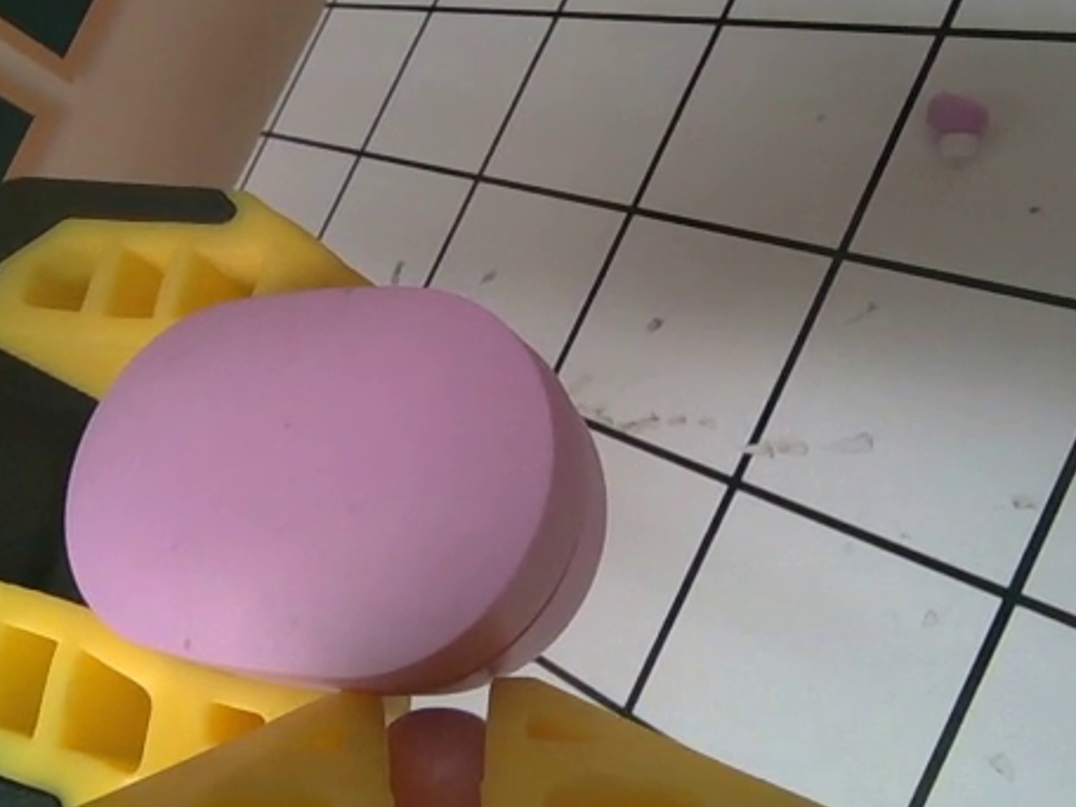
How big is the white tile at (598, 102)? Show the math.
Real size ≈ 9.3 cm
Edge pixels: (559, 186), (636, 22)
Size in the image = sqrt((636 - 559)^2 + (186 - 22)^2) = 181 px
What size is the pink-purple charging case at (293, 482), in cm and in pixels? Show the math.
Real size ≈ 5.7 cm
Edge pixels: (74, 469), (603, 502)
Size in the image = sqrt((603 - 74)^2 + (502 - 469)^2) = 530 px
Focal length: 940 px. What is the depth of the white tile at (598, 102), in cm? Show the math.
Distance = focal length * real size / size in the image = 940 * 9.3 / 181 = 48.3 cm
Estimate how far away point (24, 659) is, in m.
0.107
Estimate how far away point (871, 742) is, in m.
0.308
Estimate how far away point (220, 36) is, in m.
0.680
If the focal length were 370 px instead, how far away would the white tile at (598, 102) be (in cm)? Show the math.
Distance = focal length * real size / size in the image = 370 * 9.3 / 181 = 19.0 cm
